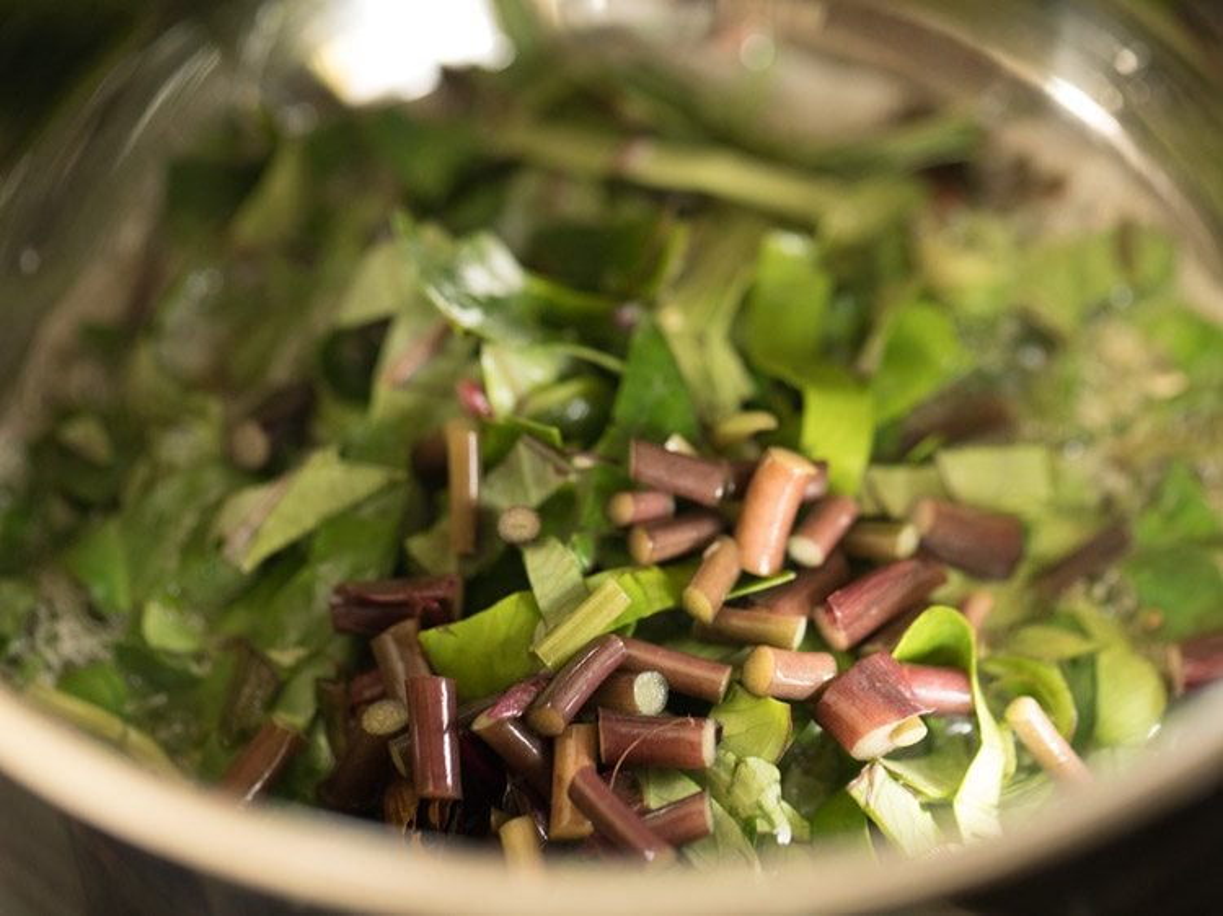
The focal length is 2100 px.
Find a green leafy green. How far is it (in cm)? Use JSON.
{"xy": [516, 628], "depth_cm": 30.6}
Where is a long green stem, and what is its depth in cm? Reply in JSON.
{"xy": [582, 623], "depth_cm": 29.9}
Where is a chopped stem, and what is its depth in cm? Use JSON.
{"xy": [462, 483], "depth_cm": 32.6}
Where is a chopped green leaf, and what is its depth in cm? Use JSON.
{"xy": [992, 748], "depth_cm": 29.8}
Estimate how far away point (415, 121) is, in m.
0.401
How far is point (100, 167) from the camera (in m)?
0.396
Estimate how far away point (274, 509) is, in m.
0.340
